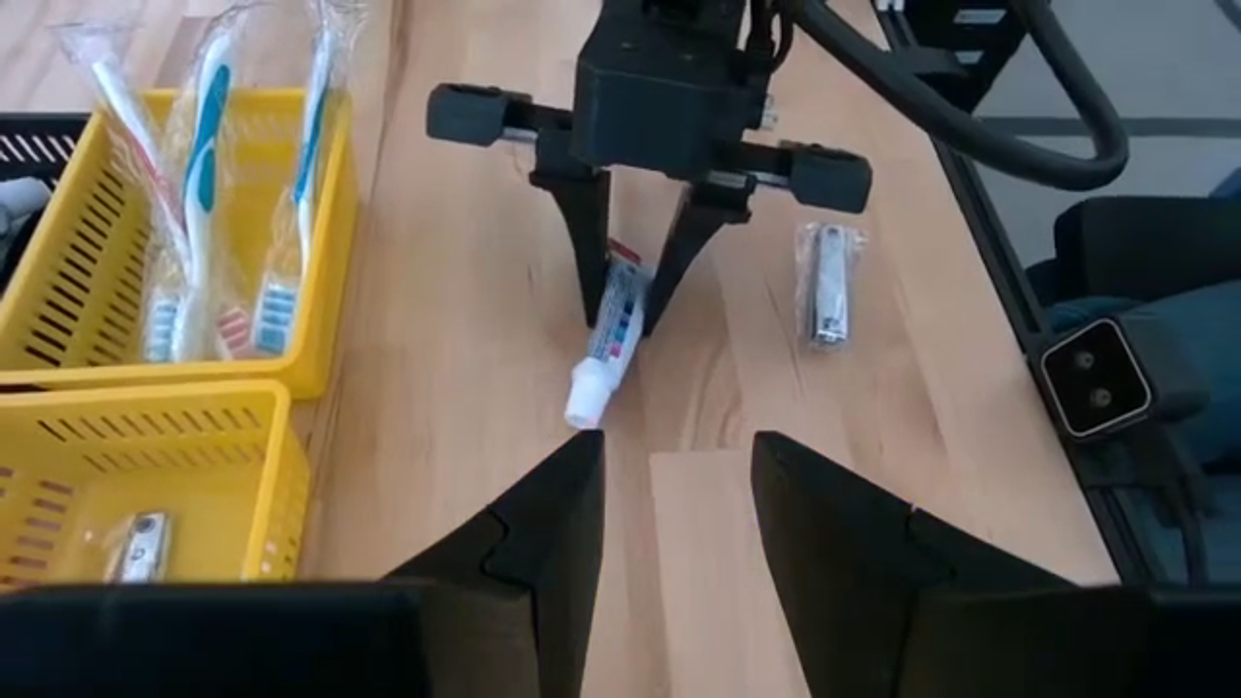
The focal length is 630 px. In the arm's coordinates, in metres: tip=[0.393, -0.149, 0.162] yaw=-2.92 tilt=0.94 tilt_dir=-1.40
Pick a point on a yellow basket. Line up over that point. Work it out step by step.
Yellow basket: pixel (70, 307)
Going straight down, the gripper lands at: (625, 635)
Error right in the image ≈ -0.232 m
Error up in the image ≈ 0.114 m
Image right, in the arm's axes = (cos(yaw), sin(yaw)) = (cos(-2.92), sin(-2.92)) = (-0.976, -0.220)
Image up, in the arm's axes = (-sin(yaw), cos(yaw)) = (0.220, -0.976)
Move = error right × image right + error up × image up = -0.232 × (-0.976, -0.220) + 0.114 × (0.220, -0.976) = (0.252, -0.060) m
New position = tip + move = (0.393, -0.149) + (0.252, -0.060) = (0.645, -0.209) m
Distance to move = √(0.252² + (-0.060)²) = 0.259 m
Lined up before the move (within 0.02 m)? 0.259 ≥ 0.02, so no
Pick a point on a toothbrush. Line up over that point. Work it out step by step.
Toothbrush: pixel (278, 299)
Going straight down, the gripper lands at: (625, 635)
Error right in the image ≈ -0.149 m
Error up in the image ≈ 0.121 m
Image right, in the arm's axes = (cos(yaw), sin(yaw)) = (cos(-2.92), sin(-2.92)) = (-0.976, -0.220)
Image up, in the arm's axes = (-sin(yaw), cos(yaw)) = (0.220, -0.976)
Move = error right × image right + error up × image up = -0.149 × (-0.976, -0.220) + 0.121 × (0.220, -0.976) = (0.172, -0.085) m
New position = tip + move = (0.393, -0.149) + (0.172, -0.085) = (0.565, -0.234) m
Distance to move = √(0.172² + (-0.085)²) = 0.192 m
Lined up before the move (within 0.02 m)? 0.192 ≥ 0.02, so no
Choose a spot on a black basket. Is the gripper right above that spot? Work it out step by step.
Black basket: pixel (35, 134)
Going straight down, the gripper lands at: (625, 635)
Error right in the image ≈ -0.280 m
Error up in the image ≈ 0.204 m
Image right, in the arm's axes = (cos(yaw), sin(yaw)) = (cos(-2.92), sin(-2.92)) = (-0.976, -0.220)
Image up, in the arm's axes = (-sin(yaw), cos(yaw)) = (0.220, -0.976)
Move = error right × image right + error up × image up = -0.280 × (-0.976, -0.220) + 0.204 × (0.220, -0.976) = (0.318, -0.138) m
New position = tip + move = (0.393, -0.149) + (0.318, -0.138) = (0.711, -0.287) m
Distance to move = √(0.318² + (-0.138)²) = 0.347 m
Lined up (within 0.02 m)? 0.347 ≥ 0.02, so no
